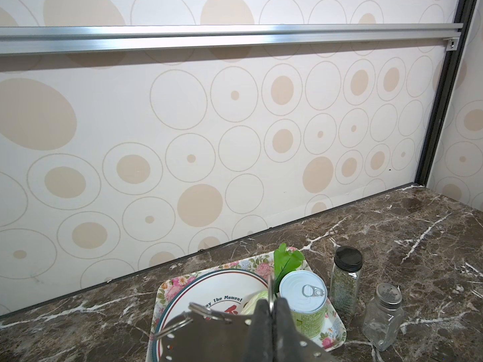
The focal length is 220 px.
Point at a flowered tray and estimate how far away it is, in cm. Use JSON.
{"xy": [331, 338], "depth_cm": 34.8}
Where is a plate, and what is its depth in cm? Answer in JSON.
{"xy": [223, 290], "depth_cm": 42.2}
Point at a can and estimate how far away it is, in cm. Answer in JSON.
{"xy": [302, 287], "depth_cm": 35.7}
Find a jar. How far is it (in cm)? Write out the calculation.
Location: (384, 312)
Edge pixels: (372, 343), (394, 286)
Size in the image = √((394 - 372)² + (343 - 286)²) = 61 px
True size ≈ 9.1 cm
Depth = focal length · true size / size in the image = 220 · 9.1 / 61 = 32.8 cm
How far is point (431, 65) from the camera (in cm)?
65.8
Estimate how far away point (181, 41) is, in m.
0.373
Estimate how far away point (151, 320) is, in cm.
39.3
